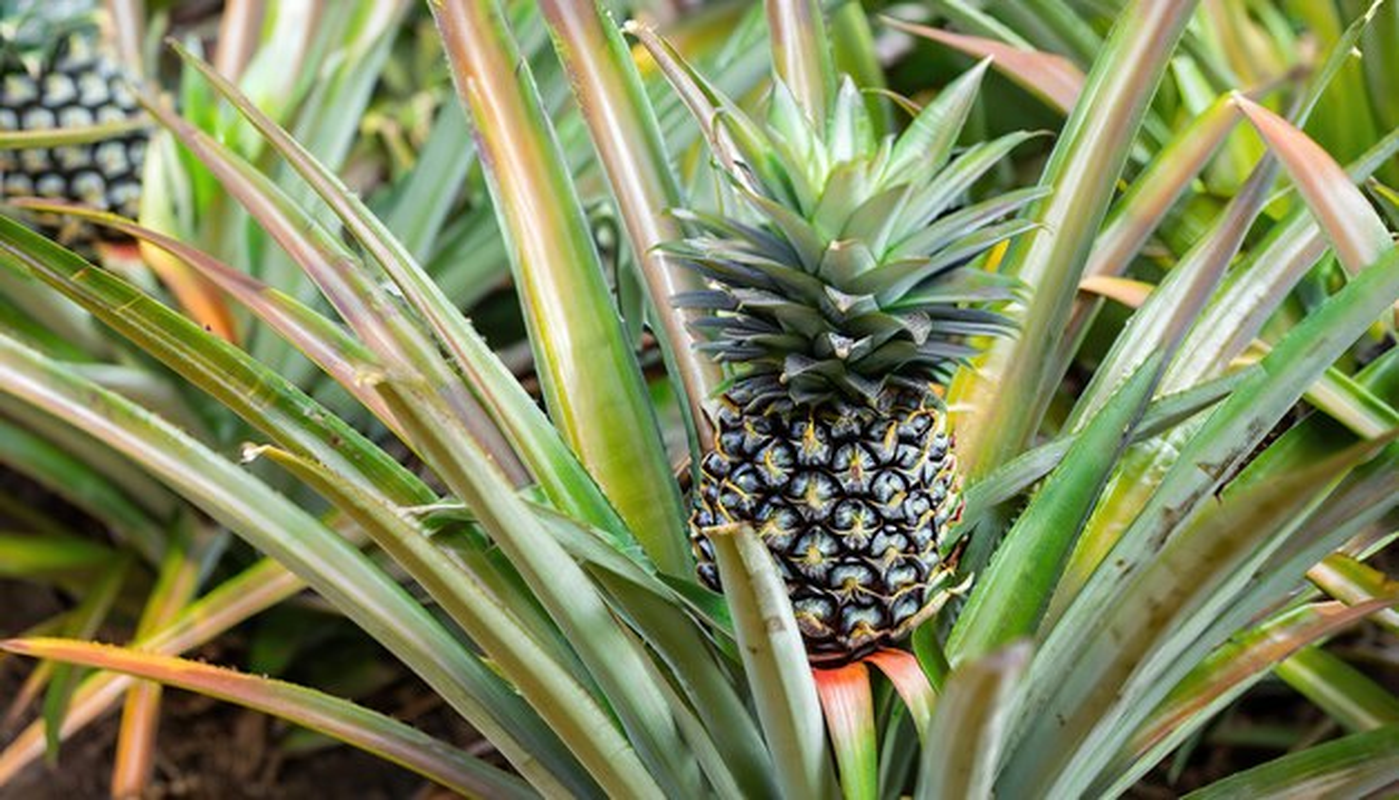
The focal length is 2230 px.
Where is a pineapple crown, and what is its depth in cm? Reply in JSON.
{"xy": [845, 246], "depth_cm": 96.8}
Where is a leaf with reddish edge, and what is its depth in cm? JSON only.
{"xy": [262, 307], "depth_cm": 112.0}
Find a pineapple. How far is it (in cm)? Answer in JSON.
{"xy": [845, 354], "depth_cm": 97.3}
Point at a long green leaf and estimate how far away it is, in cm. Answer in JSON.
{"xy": [448, 331], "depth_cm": 106.4}
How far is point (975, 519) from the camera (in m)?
1.09
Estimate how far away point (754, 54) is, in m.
1.47
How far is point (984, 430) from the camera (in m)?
1.14
